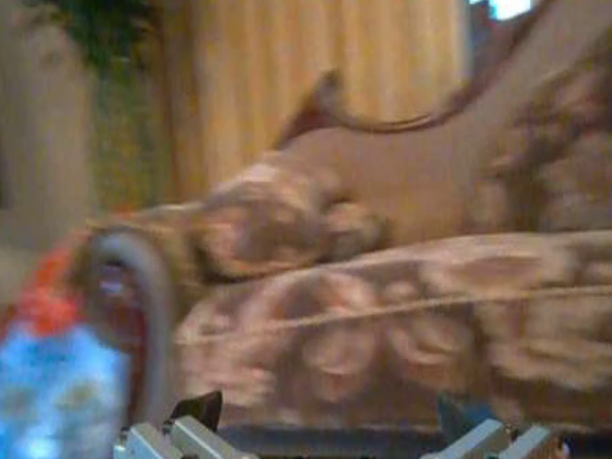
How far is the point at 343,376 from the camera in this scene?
83.7 cm

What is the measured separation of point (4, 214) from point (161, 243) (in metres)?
1.72

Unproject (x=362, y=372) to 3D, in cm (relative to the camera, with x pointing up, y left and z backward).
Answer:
(-19.8, -10.5, -82.4)

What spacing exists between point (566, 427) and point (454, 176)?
93.8 centimetres

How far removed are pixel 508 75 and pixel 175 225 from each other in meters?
1.16

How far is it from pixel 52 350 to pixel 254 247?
2.780 ft

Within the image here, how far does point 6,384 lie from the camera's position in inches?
53.64

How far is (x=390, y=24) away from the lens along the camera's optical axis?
7.066 feet

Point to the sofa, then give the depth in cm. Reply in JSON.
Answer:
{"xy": [478, 276], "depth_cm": 79.4}

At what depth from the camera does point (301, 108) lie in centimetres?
186.1

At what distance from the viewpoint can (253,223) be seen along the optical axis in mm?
1077

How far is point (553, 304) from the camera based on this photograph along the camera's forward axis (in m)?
0.72

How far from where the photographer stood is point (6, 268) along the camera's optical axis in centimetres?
228.2

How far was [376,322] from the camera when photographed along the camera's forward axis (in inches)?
32.31

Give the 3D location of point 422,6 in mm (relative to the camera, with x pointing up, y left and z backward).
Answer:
(760, -530, -2093)

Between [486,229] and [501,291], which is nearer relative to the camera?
[501,291]

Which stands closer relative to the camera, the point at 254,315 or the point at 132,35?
the point at 254,315

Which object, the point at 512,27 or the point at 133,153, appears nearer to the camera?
the point at 512,27
